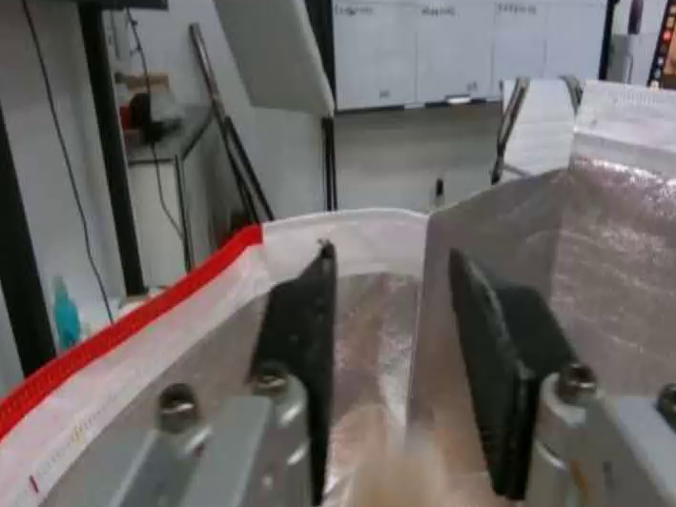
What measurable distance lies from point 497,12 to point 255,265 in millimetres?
2844

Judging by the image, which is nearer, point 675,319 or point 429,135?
point 675,319

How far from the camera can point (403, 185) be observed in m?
3.059

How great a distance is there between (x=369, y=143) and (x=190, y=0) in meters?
1.168

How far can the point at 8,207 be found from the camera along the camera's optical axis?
2.488 feet

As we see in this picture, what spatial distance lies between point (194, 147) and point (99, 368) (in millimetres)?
2028

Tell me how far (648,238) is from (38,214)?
1119 millimetres

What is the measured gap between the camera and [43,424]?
0.522 feet

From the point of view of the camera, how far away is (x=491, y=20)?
2699 millimetres

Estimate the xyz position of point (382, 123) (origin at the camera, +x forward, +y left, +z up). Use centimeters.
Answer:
(292.5, -28.0, 61.2)

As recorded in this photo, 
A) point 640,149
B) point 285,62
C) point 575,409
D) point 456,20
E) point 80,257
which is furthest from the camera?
point 456,20

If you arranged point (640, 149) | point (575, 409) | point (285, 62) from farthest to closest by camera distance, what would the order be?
point (285, 62) → point (640, 149) → point (575, 409)

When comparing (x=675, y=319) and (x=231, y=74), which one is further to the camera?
(x=231, y=74)

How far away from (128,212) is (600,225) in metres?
1.316

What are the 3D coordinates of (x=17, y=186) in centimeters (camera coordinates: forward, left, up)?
(77.3, 51.5, 8.1)

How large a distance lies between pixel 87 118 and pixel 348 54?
160.3 cm

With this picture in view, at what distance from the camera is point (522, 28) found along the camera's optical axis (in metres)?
2.738

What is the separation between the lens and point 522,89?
227.4 cm

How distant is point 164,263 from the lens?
1824 millimetres

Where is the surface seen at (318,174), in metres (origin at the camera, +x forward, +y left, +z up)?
(2.953, 0.120, 0.373)

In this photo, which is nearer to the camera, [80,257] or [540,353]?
[540,353]

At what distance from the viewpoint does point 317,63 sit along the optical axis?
1556 mm

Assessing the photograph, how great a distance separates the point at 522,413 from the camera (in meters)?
0.084
